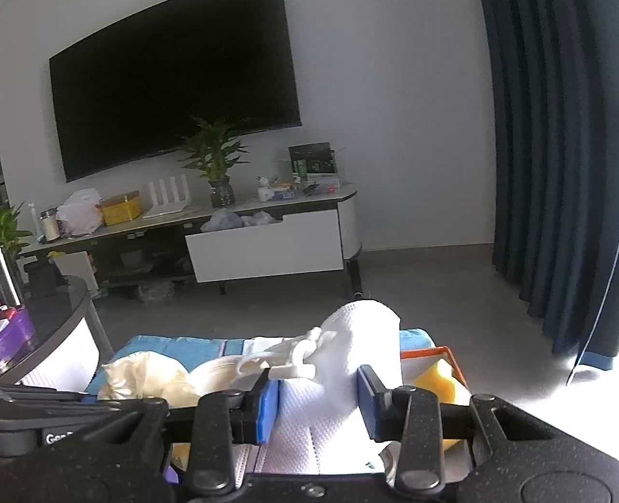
Query: Depth of the point at (337, 236) from the viewer?
Result: 1.32 m
Query: Which is more close to camera, the point at (498, 72) or the point at (89, 238)?
Result: The point at (498, 72)
Query: Check if the point at (517, 383) is closer to camera than the point at (44, 110). Yes or no?
Result: Yes
Query: What's the distance from my viewpoint to the point at (517, 269)?
Result: 1.35 m
Query: Along the viewing direction, how far away is the point at (480, 254)?
Result: 1.69 m
